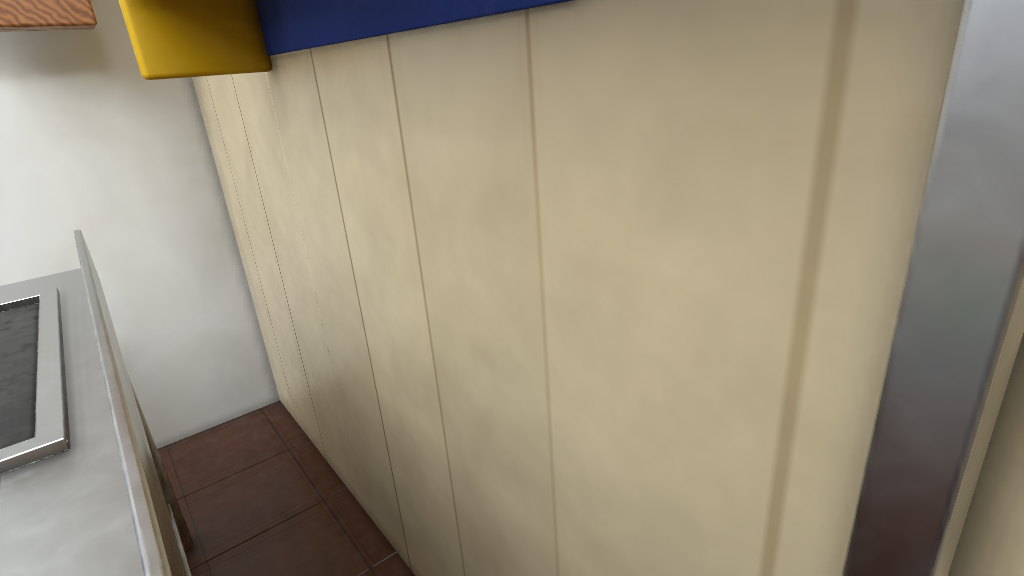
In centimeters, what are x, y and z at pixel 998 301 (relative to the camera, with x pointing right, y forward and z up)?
(24.5, 27.8, -0.7)

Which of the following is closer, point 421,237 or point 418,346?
point 421,237

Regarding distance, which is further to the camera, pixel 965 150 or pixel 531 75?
pixel 531 75

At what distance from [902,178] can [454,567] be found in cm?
114.8

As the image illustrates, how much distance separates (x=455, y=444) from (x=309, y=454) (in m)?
1.182

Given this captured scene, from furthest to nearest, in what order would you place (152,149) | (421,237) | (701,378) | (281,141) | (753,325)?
1. (152,149)
2. (281,141)
3. (421,237)
4. (701,378)
5. (753,325)

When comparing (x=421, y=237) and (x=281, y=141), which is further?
(x=281, y=141)

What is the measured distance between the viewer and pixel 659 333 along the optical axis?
532mm

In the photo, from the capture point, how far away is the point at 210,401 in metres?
2.129

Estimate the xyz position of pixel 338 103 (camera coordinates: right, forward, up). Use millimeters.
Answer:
(-302, 964, 321)

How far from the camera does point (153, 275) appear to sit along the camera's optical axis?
1903 millimetres

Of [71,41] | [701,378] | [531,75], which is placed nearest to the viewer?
[701,378]

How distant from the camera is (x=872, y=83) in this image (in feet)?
1.103

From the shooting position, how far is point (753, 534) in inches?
20.20

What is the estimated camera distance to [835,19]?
0.342 m

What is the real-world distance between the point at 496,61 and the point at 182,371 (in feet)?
6.397

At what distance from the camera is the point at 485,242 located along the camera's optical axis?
72.5 cm

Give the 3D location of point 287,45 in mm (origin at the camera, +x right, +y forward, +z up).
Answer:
(-426, 1051, 460)

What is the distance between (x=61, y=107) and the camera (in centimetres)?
164.4

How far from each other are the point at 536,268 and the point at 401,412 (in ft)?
2.126

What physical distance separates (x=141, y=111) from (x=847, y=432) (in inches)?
81.91

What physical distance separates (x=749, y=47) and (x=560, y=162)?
0.220m

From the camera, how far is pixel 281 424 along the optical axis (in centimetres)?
214.1
